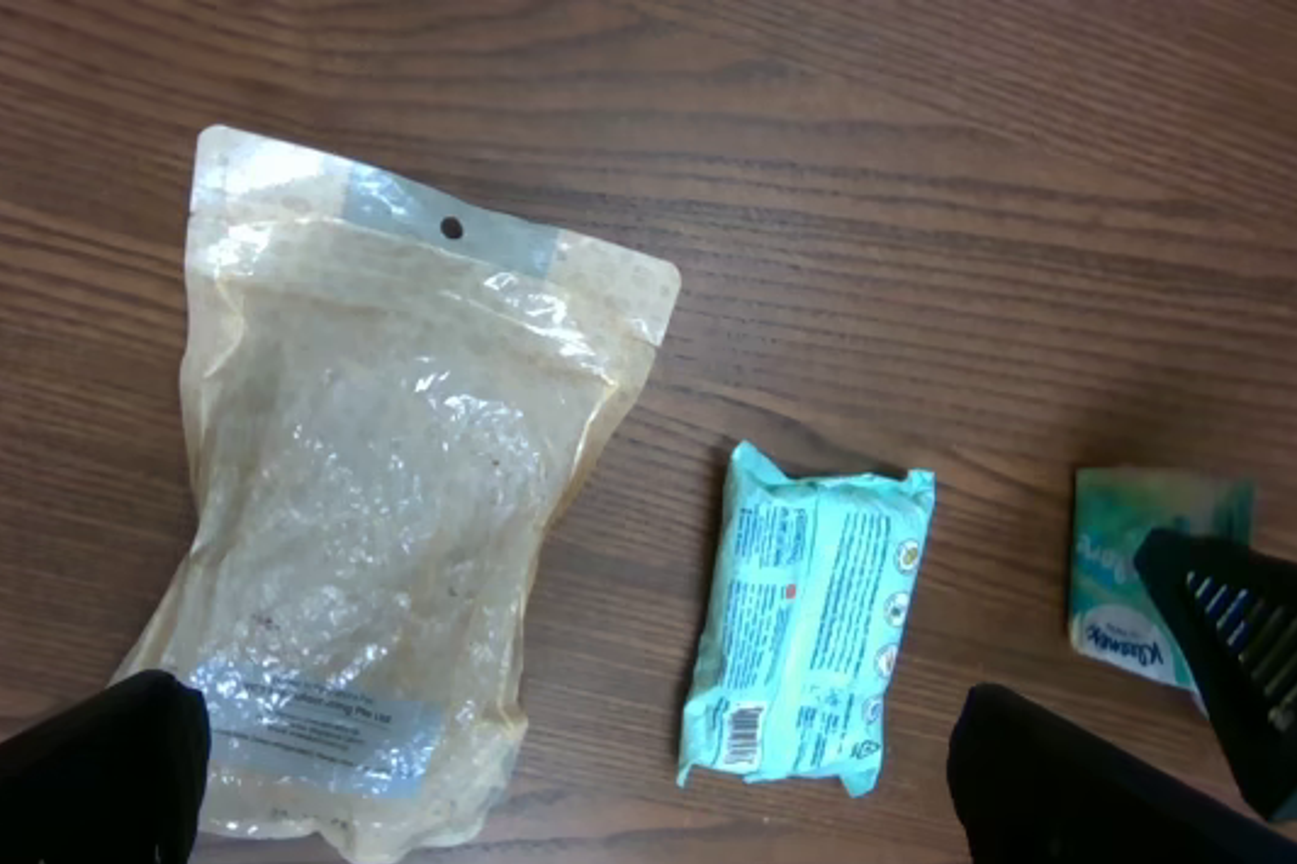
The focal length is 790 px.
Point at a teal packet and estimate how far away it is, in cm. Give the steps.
Location: (823, 534)
Edges: (777, 777), (832, 478)
Span in the image = sqrt((832 - 777)**2 + (777 - 478)**2) = 304 px
Actual span ~ 11.6 cm
Distance from the camera = focal length * actual span / span in the image = 790 * 11.6 / 304 = 30.1 cm
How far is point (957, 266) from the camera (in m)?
0.303
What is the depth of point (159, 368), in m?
0.269
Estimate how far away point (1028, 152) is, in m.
0.303
